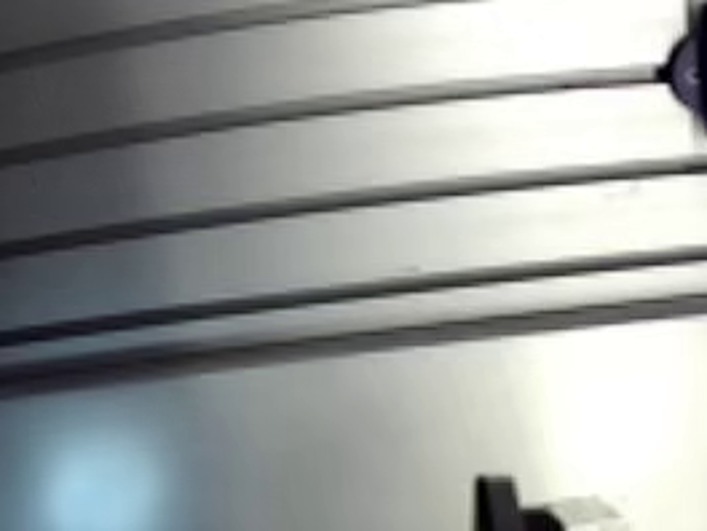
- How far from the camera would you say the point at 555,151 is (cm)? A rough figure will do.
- roughly 52 cm
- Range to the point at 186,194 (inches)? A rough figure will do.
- roughly 21 in
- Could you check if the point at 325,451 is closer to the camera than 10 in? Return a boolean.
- false
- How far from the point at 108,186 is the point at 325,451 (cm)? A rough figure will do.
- roughly 19 cm
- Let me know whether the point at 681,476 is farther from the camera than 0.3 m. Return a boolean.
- true
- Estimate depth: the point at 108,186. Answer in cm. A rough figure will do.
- roughly 52 cm
